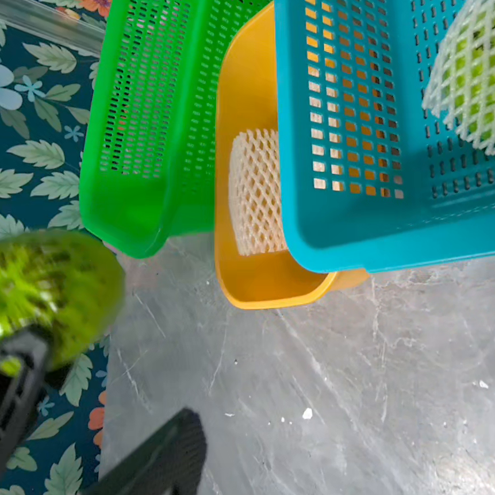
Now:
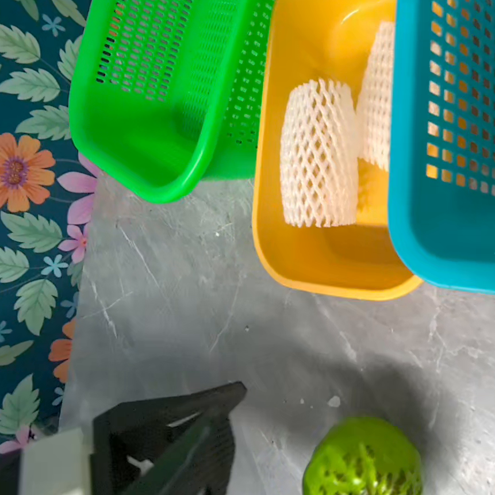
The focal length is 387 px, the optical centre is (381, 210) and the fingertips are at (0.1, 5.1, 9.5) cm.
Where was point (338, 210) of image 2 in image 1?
[279, 235]
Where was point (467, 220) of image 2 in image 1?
[358, 218]
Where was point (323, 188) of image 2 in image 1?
[263, 217]
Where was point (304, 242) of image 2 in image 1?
[260, 269]
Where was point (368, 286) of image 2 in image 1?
[303, 293]
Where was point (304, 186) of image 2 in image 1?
[253, 219]
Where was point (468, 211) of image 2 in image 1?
[361, 212]
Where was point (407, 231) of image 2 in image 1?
[295, 232]
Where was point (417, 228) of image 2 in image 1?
[303, 228]
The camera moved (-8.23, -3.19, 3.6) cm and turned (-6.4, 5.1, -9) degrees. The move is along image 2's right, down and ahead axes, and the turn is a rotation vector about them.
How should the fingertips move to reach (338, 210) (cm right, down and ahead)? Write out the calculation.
In image 1: (279, 235)
Lens distortion: small
Corrected for the turn = (279, 235) rotated by (6.4, -5.1, 9) degrees = (242, 172)
Shift in x = 242 − 338 = -96 px
Pixels from centre = 242 − 381 = -139 px
Depth = (focal length × move right − pixels from centre × move ahead) ÷ shift = (387 × (-8.23) − (-139) × 3.6) ÷ (-96) = (-3185.01 − (-500.4)) ÷ (-96) = -2684.61 ÷ (-96) = 28.0 cm
Right of the camera = (x − centre x) × depth ÷ focal length = (338 − 381) × 28.0 ÷ 387 = -3.1 cm
Down from the camera = (y − centre y) × depth ÷ focal length = (210 − 210) × 28.0 ÷ 387 = 0.0 cm
From the fingertips = (right, down, depth) − fingertips = (-3.1, 0.0, 28.0) − (0.1, 5.1, 9.5) = (-3.2, -5.1, 18.5) cm
Between the fingers? no
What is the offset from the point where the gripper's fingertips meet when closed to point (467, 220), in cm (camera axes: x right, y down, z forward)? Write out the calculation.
In image 1: (358, 218)
Lens distortion: small
Corrected for the turn = (358, 218) rotated by (6.4, -5.1, 9) degrees = (326, 168)
Shift in x = 326 − 467 = -141 px
Pixels from centre = 326 − 381 = -55 px
Depth = (focal length × move right − pixels from centre × move ahead) ÷ shift = (387 × (-8.23) − (-55) × 3.6) ÷ (-141) = (-3185.01 − (-198)) ÷ (-141) = -2987.01 ÷ (-141) = 21.2 cm
Right of the camera = (x − centre x) × depth ÷ focal length = (467 − 381) × 21.2 ÷ 387 = 4.7 cm
Down from the camera = (y − centre y) × depth ÷ focal length = (220 − 210) × 21.2 ÷ 387 = 0.5 cm
From the fingertips = (right, down, depth) − fingertips = (4.7, 0.5, 21.2) − (0.1, 5.1, 9.5) = (4.6, -4.6, 11.7) cm
Between the fingers? no
